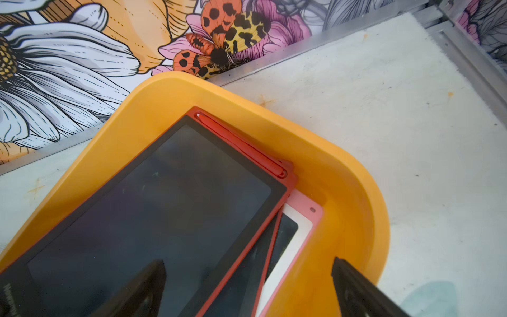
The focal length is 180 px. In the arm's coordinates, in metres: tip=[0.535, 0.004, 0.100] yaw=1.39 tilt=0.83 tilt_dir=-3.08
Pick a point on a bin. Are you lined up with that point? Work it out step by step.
Bin: pixel (342, 178)
Where the gripper would land if lowered vertically: (268, 254)
Error right in the image ≈ 0.060 m
Error up in the image ≈ 0.051 m
Image right, in the arm's axes = (cos(yaw), sin(yaw)) = (cos(1.39), sin(1.39)) = (0.180, 0.984)
Image up, in the arm's axes = (-sin(yaw), cos(yaw)) = (-0.984, 0.180)
Move = error right * image right + error up * image up = 0.060 * (0.180, 0.984) + 0.051 * (-0.984, 0.180) = (-0.039, 0.068) m
Target = tip + move = (0.535, 0.004) + (-0.039, 0.068) = (0.496, 0.072) m
Distance to move = sqrt((-0.039)^2 + 0.068^2) = 0.078 m
Lined up (within 0.02 m)? 0.078 >= 0.02, so no
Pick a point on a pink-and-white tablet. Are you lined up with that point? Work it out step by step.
Pink-and-white tablet: pixel (301, 227)
Where the gripper would land if lowered vertically: (268, 254)
Error right in the image ≈ 0.030 m
Error up in the image ≈ 0.021 m
Image right, in the arm's axes = (cos(yaw), sin(yaw)) = (cos(1.39), sin(1.39)) = (0.180, 0.984)
Image up, in the arm's axes = (-sin(yaw), cos(yaw)) = (-0.984, 0.180)
Move = error right * image right + error up * image up = 0.030 * (0.180, 0.984) + 0.021 * (-0.984, 0.180) = (-0.015, 0.033) m
Target = tip + move = (0.535, 0.004) + (-0.015, 0.033) = (0.520, 0.037) m
Distance to move = sqrt((-0.015)^2 + 0.033^2) = 0.036 m
Lined up (within 0.02 m)? 0.036 >= 0.02, so no
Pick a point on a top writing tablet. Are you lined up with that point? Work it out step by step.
Top writing tablet: pixel (151, 205)
Where the gripper would land if lowered vertically: (268, 254)
Error right in the image ≈ -0.098 m
Error up in the image ≈ 0.036 m
Image right, in the arm's axes = (cos(yaw), sin(yaw)) = (cos(1.39), sin(1.39)) = (0.180, 0.984)
Image up, in the arm's axes = (-sin(yaw), cos(yaw)) = (-0.984, 0.180)
Move = error right * image right + error up * image up = -0.098 * (0.180, 0.984) + 0.036 * (-0.984, 0.180) = (-0.053, -0.090) m
Target = tip + move = (0.535, 0.004) + (-0.053, -0.090) = (0.482, -0.086) m
Distance to move = sqrt((-0.053)^2 + (-0.090)^2) = 0.104 m
Lined up (within 0.02 m)? 0.104 >= 0.02, so no
